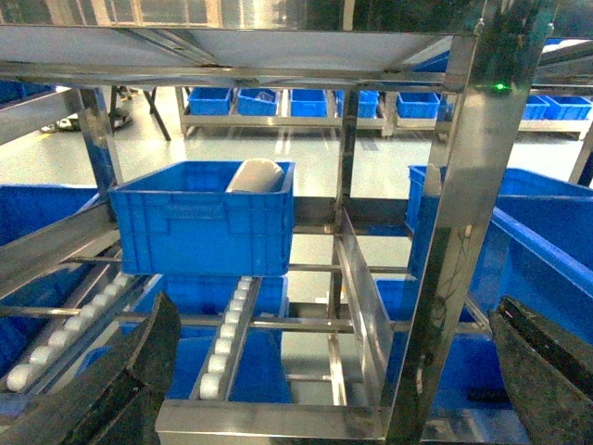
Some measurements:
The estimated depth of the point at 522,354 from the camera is 89 millimetres.
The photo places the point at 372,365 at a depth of 555 millimetres.
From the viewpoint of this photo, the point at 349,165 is 1016 millimetres away.
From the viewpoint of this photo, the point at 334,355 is 1186 millimetres away.
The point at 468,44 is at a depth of 209 millimetres.
